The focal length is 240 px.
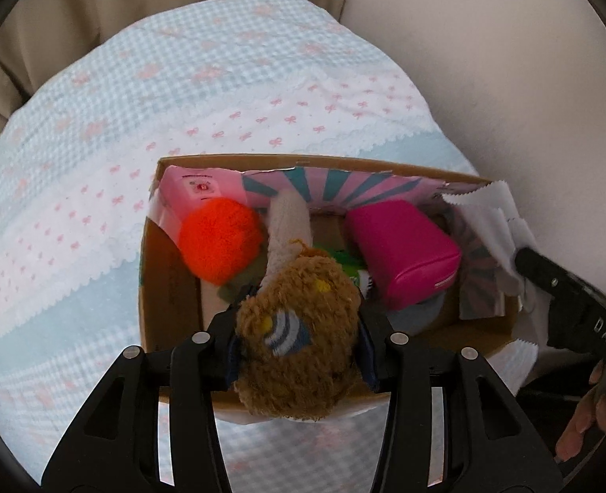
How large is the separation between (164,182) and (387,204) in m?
0.19

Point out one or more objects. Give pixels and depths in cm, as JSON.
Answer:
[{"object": "orange pompom", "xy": [219, 246], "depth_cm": 17.7}, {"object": "open cardboard box", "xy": [169, 289], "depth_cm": 16.7}, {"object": "magenta pouch", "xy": [404, 249], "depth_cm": 15.7}, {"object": "brown plush toy", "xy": [297, 344], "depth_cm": 8.3}]

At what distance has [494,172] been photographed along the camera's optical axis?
458 millimetres

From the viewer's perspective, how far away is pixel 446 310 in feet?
0.82

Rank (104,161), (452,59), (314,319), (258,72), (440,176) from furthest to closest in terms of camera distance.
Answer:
(452,59) > (258,72) > (104,161) > (440,176) > (314,319)

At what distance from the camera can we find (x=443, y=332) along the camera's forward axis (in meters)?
0.23

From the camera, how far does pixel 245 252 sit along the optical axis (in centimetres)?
18.5

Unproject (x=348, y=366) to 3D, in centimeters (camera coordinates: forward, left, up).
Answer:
(8.5, -1.8, -4.6)

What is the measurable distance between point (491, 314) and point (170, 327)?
306 mm

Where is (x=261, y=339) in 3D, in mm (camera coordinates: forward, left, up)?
(83, 15, -34)

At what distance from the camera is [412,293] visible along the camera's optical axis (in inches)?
6.11

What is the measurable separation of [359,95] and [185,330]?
1.260ft

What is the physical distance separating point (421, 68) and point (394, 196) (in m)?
0.62

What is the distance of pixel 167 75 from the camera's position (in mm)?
279

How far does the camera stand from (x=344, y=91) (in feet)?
1.03

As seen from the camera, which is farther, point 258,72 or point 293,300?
point 258,72

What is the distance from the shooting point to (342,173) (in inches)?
6.96

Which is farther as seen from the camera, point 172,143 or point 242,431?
point 172,143
